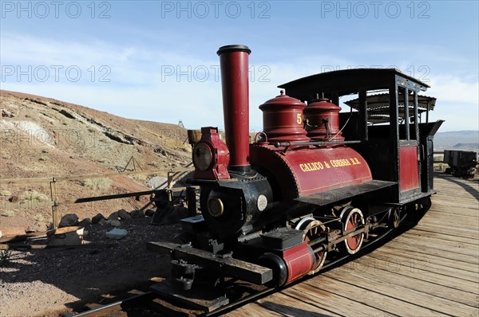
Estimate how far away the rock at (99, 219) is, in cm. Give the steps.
Edges: (91, 223), (103, 215)
True span ≈ 37.3 cm
Apparent span = √((103 - 91)² + (223 - 215)²) = 14 px
Focal length ≈ 340 px
Distance = focal length · true span / apparent span = 340 · 37.3 / 14 = 905.9 cm
